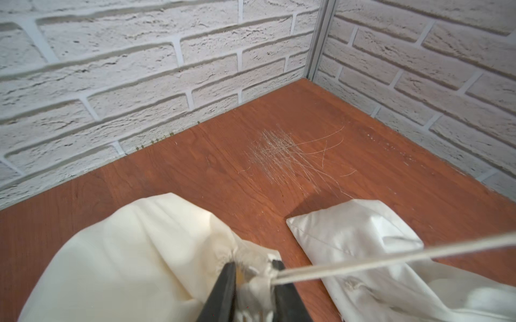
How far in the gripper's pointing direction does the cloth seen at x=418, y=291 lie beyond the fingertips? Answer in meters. about 0.035 meters
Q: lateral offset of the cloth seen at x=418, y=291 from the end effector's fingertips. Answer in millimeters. right by 148 millimeters
